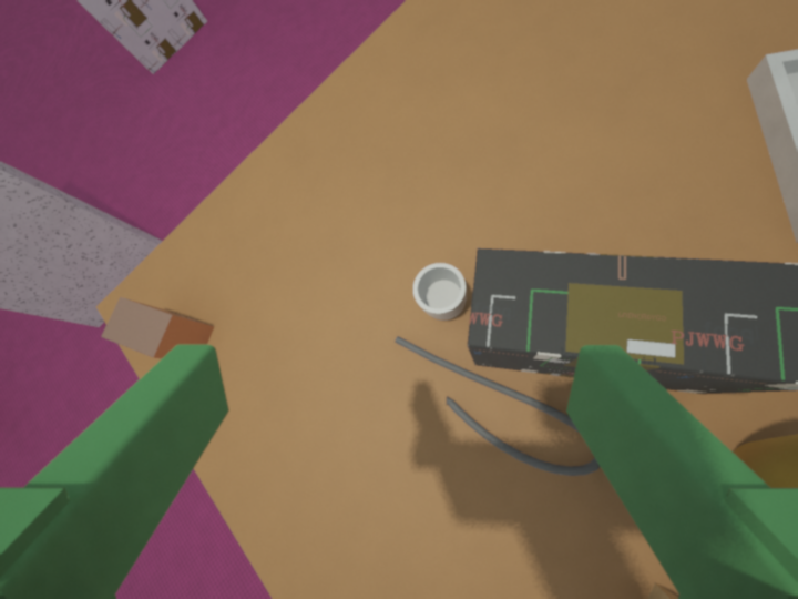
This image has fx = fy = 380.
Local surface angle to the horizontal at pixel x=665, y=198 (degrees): 0
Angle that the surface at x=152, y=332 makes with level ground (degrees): 0
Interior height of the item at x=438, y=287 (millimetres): 30
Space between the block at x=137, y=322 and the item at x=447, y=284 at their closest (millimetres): 209
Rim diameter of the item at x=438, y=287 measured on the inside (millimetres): 34
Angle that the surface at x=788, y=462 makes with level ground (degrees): 82
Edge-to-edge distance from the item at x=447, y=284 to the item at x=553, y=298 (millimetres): 12
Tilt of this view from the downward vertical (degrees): 20
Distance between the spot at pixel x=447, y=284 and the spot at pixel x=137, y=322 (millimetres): 274
